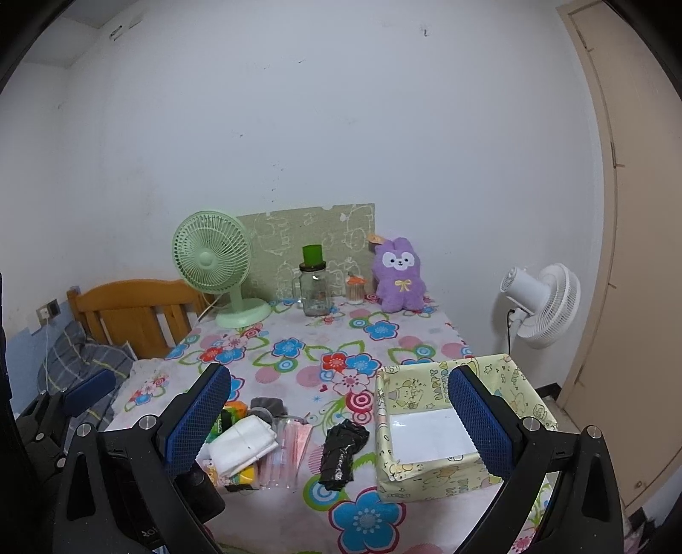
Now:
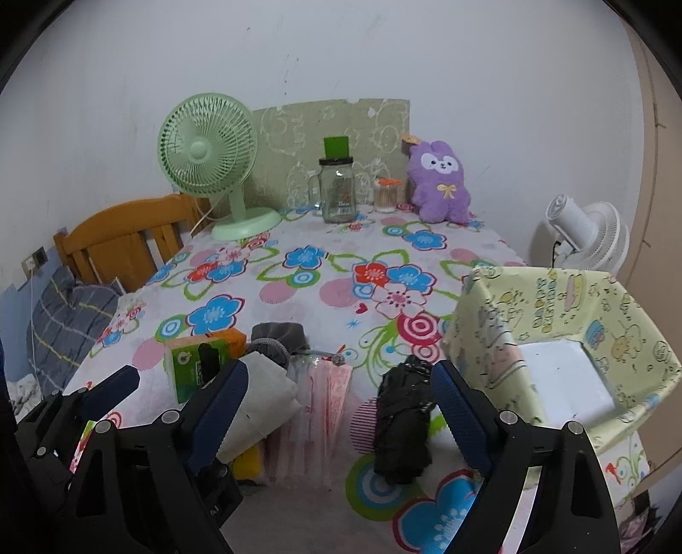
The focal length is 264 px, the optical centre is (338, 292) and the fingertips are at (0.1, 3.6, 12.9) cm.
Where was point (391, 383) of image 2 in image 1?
[331, 434]
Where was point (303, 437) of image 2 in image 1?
[279, 462]
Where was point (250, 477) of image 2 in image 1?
[249, 484]
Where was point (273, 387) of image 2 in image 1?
[262, 433]
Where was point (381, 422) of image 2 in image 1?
[324, 456]
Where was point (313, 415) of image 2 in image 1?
[285, 451]
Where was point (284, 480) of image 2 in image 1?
[267, 486]
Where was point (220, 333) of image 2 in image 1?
[231, 403]
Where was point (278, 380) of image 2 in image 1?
[264, 429]
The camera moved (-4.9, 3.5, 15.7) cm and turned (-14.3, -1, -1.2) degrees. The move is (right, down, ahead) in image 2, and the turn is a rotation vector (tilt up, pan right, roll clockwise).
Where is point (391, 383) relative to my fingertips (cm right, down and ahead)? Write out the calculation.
Same point in image 1: (331, 434)
Lens distortion: too large to triangulate
Depth ≈ 19.7 cm
Right of the camera ≈ 4.2 cm
Down from the camera ≈ 7.2 cm
From the fingertips = (right, down, depth) − fingertips = (4.2, 7.2, 19.7) − (0.1, 3.6, 12.9) = (4.1, 3.6, 6.8) cm
Would the fingertips close on that exact spot? no
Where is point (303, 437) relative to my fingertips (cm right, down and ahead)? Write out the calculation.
Same point in image 1: (279, 462)
Lens distortion: too large to triangulate
Depth ≈ 16.2 cm
Right of the camera ≈ -2.4 cm
Down from the camera ≈ 10.1 cm
From the fingertips = (right, down, depth) − fingertips = (-2.4, 10.1, 16.2) − (0.1, 3.6, 12.9) = (-2.5, 6.5, 3.3) cm
Would the fingertips close on that exact spot? no
